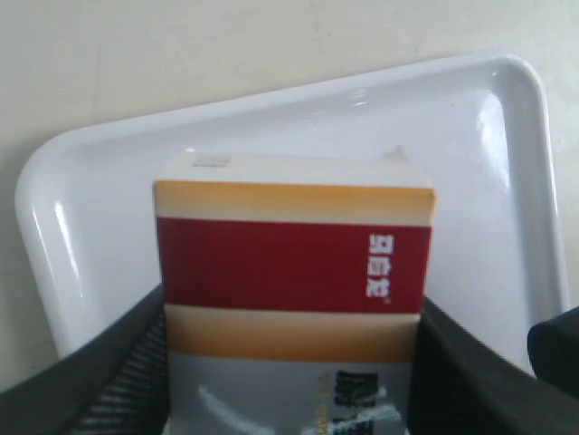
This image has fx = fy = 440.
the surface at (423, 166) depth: 24 centimetres
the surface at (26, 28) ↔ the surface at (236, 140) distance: 10 centimetres
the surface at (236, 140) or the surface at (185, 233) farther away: The surface at (236, 140)
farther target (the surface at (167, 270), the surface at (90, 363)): The surface at (167, 270)
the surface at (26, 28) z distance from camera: 19 centimetres
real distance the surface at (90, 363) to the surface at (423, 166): 20 centimetres
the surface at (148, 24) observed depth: 20 centimetres
